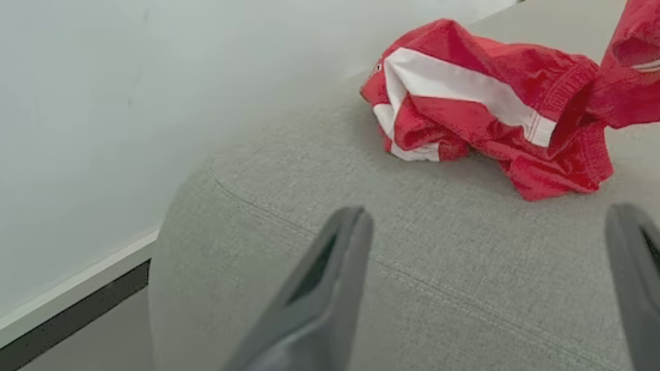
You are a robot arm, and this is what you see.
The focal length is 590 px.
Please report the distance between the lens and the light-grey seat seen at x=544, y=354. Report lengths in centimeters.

roughly 34.4 cm

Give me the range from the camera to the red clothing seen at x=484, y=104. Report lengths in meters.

roughly 0.421 m

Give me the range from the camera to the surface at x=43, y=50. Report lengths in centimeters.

roughly 59.3 cm

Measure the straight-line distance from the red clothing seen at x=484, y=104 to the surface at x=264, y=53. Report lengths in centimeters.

roughly 47.5 cm

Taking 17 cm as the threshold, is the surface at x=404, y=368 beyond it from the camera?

yes

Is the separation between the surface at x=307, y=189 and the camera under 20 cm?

no

